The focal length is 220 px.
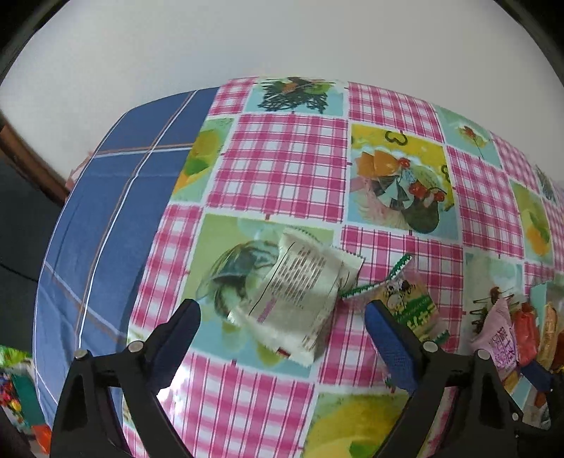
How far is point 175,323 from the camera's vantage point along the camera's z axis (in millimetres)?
81

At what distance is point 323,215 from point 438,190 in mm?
125

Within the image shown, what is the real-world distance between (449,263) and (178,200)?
0.263 meters

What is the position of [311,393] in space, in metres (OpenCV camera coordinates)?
(0.021, 0.109, 0.127)

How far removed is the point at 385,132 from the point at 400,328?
0.663 ft

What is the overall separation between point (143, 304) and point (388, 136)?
296 millimetres

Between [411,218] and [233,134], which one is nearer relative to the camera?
[411,218]

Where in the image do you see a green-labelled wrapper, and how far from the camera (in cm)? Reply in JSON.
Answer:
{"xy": [412, 303], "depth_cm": 12.4}

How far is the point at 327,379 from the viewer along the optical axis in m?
0.130

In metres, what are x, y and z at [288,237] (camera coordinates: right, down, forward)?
(0.005, -0.004, 0.171)

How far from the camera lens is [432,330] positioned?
11.7 centimetres

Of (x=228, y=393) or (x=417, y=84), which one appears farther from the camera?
(x=417, y=84)

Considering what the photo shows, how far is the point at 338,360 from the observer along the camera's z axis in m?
0.134

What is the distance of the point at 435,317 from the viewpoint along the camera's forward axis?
0.117 metres

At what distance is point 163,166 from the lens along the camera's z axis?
22.5 centimetres

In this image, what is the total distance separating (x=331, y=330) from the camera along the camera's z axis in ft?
0.472

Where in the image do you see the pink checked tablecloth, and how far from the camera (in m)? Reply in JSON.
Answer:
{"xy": [282, 159], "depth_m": 0.196}

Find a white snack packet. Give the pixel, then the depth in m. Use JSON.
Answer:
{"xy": [300, 292], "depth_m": 0.139}

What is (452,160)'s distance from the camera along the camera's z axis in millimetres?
176

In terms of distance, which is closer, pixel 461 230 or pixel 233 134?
pixel 461 230
